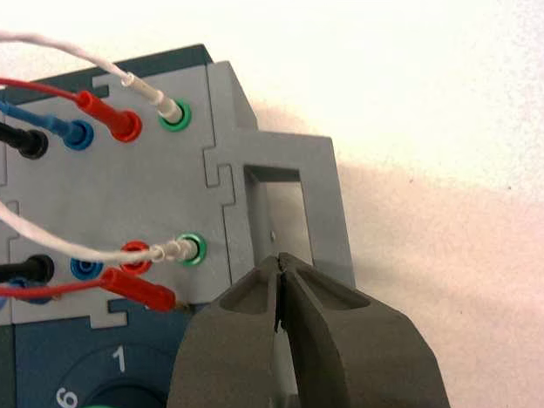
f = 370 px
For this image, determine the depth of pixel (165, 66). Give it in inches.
6.3 in, roughly.
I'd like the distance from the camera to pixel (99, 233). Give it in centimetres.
Depth: 15.6 cm.
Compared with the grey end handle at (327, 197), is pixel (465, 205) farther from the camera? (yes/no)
Yes
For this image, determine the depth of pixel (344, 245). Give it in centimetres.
Its depth is about 14.3 cm.
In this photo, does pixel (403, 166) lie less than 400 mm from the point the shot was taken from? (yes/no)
Yes
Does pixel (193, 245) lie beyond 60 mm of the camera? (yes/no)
Yes
